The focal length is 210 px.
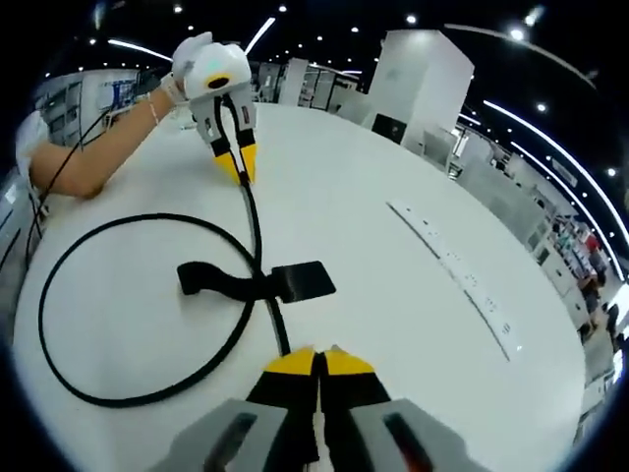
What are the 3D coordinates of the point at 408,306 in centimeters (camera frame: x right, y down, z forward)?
(8.2, 5.0, 17.0)

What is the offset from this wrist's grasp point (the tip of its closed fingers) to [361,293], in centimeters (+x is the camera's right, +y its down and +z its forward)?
(2.6, -2.0, 4.2)

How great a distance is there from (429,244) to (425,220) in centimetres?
6.9

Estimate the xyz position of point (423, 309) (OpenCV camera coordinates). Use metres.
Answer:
(0.099, 0.055, 0.171)

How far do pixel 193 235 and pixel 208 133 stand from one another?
0.447 ft

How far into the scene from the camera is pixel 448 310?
0.176 metres

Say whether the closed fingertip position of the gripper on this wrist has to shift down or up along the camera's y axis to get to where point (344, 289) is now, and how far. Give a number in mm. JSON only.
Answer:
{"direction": "up", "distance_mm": 23}

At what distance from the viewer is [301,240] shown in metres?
0.202

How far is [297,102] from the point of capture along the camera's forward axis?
5.684m

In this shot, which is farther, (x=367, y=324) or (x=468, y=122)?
(x=468, y=122)

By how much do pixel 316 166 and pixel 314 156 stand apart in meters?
0.063

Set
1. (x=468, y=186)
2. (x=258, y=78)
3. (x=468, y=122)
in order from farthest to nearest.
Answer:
(x=258, y=78) > (x=468, y=122) > (x=468, y=186)

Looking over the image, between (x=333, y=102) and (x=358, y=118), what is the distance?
606.5 cm

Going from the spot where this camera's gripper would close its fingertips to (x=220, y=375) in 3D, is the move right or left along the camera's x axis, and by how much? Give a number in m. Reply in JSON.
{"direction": "left", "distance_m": 0.069}

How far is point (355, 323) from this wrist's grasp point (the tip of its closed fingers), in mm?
26

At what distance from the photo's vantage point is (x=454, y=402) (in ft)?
0.341

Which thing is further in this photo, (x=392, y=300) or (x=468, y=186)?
(x=468, y=186)

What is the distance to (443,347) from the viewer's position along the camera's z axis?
0.468 ft

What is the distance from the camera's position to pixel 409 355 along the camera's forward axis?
134 millimetres

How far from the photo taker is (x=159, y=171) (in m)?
0.247

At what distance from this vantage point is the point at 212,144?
0.682 feet

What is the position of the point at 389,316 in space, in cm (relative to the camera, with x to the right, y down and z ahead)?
(6.0, 5.4, 15.9)

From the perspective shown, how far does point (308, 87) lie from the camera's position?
5.315m

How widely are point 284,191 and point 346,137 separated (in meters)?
0.558

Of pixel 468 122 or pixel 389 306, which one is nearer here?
pixel 389 306

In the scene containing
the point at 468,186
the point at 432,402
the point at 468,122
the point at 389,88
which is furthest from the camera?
the point at 468,122

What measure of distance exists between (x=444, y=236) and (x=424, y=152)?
2426 millimetres
